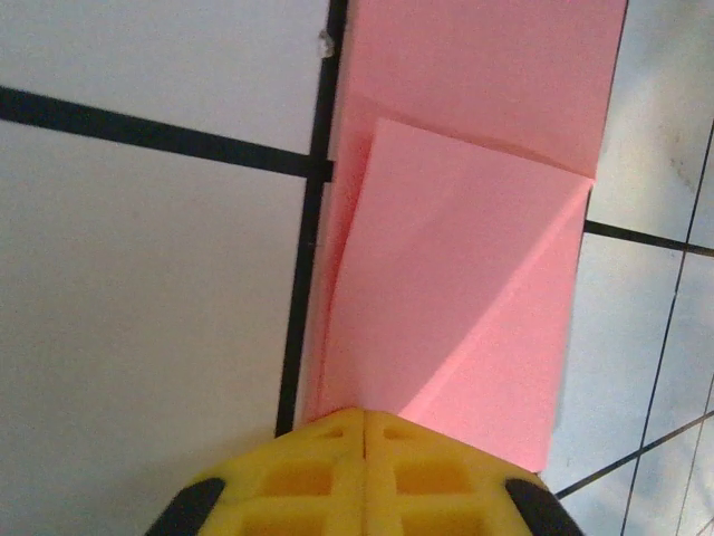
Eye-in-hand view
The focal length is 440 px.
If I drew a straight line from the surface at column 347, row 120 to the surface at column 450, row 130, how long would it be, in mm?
28 millimeters.
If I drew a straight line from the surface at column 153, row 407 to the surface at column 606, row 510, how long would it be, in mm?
214 millimeters.
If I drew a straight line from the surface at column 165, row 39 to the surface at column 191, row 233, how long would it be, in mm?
28 millimeters.
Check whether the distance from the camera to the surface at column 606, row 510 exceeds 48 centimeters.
No.
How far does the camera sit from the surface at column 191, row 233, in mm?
68 millimeters.
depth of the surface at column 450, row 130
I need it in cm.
9.7 centimeters.
